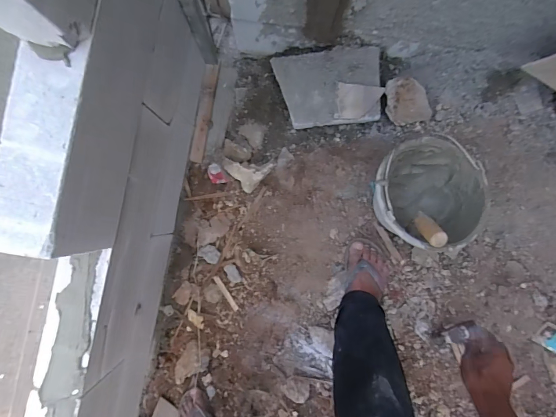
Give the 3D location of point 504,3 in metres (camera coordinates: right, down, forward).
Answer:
(0.467, -0.423, 0.686)

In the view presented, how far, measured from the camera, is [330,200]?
89.5 cm

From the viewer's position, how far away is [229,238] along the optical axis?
1050 mm

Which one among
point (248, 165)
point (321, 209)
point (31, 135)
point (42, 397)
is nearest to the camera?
point (31, 135)

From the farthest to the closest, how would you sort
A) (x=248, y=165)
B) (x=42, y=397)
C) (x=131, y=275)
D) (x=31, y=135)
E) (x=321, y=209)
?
(x=248, y=165) → (x=321, y=209) → (x=131, y=275) → (x=42, y=397) → (x=31, y=135)

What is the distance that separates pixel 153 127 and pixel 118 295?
0.379 metres

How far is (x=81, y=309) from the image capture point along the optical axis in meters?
0.657

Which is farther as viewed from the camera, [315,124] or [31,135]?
[315,124]

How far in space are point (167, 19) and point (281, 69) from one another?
0.329 m

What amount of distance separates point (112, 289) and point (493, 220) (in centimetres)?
92.8

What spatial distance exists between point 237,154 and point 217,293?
44.6 cm

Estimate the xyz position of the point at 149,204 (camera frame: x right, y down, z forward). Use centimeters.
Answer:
(-30.7, -0.9, 79.8)

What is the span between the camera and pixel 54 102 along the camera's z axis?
47.9 centimetres

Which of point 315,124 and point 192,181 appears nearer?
point 315,124

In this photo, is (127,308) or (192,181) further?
(192,181)

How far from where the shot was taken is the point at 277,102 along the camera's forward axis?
1.040m

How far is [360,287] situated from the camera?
774 millimetres

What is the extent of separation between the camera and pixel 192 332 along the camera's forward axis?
105.3 centimetres

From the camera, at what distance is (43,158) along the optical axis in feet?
1.570

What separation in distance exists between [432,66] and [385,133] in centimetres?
21.5

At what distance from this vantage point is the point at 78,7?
44.3 centimetres

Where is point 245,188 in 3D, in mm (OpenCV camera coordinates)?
(-102, -63, 1047)

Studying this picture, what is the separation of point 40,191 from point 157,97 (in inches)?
13.80
